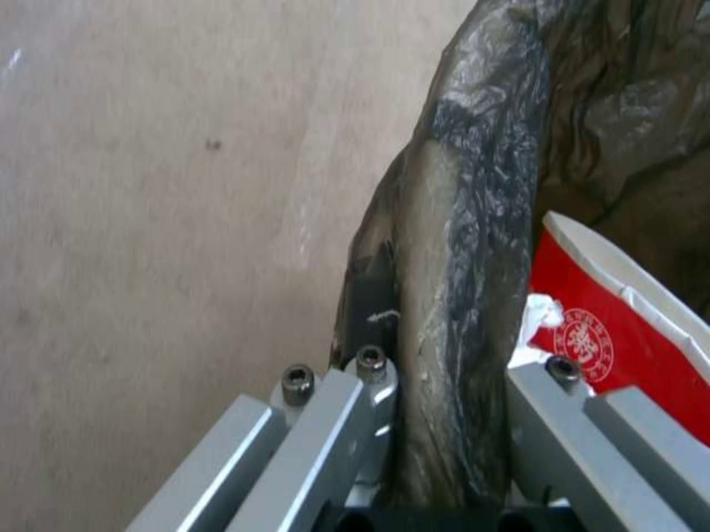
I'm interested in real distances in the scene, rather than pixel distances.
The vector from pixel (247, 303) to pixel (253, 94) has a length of 24.4 centimeters.
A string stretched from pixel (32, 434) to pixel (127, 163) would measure 23.8 centimeters.
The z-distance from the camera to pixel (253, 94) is 51.3 centimeters.
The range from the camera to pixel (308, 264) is 43.2 centimeters.
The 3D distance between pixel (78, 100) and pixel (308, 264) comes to 33.9 centimeters.
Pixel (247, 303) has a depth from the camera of 40.1 centimeters.
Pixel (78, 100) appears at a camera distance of 45.5 centimeters.
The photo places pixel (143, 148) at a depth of 44.8 centimeters.
